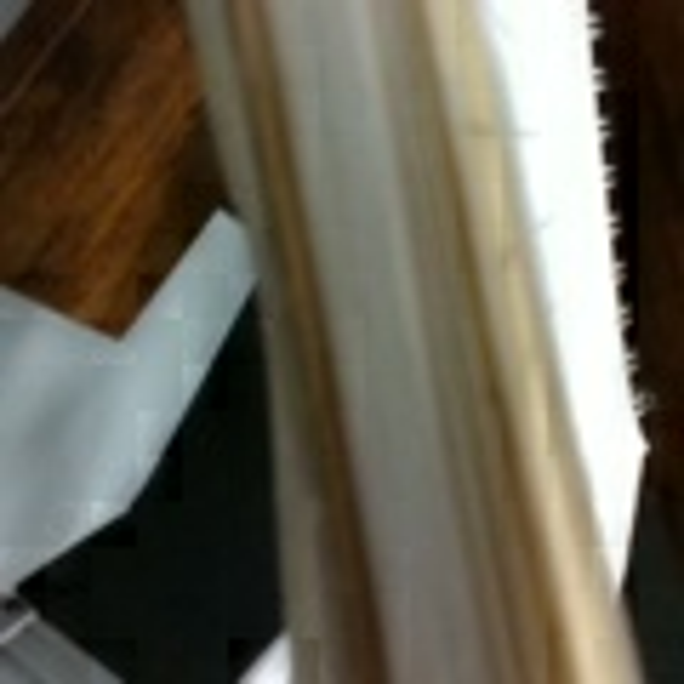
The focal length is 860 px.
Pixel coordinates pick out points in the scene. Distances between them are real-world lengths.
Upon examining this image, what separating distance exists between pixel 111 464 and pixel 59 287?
0.738ft

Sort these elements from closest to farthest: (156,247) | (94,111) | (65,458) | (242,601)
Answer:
(94,111), (156,247), (65,458), (242,601)

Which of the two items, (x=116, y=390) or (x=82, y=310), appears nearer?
(x=82, y=310)

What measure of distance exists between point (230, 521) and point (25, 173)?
404mm

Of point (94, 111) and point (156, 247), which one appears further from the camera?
point (156, 247)

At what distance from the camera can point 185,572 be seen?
629 mm

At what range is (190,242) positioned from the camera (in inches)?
14.48

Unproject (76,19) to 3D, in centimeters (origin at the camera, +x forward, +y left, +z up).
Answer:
(22.8, 7.6, 9.1)

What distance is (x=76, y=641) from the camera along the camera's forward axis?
64.2cm

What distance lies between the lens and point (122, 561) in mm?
639

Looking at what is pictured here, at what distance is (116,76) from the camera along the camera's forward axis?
25.8 centimetres

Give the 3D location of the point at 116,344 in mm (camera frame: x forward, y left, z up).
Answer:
(413, 121, 12)

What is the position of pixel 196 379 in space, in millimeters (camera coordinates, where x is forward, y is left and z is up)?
(551, 111, -6)

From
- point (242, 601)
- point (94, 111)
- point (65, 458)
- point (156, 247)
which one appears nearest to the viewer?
point (94, 111)

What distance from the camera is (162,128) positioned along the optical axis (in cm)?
29.8

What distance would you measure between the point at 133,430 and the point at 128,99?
271mm

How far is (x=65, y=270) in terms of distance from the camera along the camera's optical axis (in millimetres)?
300

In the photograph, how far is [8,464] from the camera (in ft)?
1.288

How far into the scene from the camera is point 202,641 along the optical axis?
629 millimetres

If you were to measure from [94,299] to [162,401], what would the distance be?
7.74 inches

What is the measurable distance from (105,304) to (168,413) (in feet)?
0.689

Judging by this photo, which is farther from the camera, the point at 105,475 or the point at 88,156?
the point at 105,475

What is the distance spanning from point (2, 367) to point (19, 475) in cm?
9.4
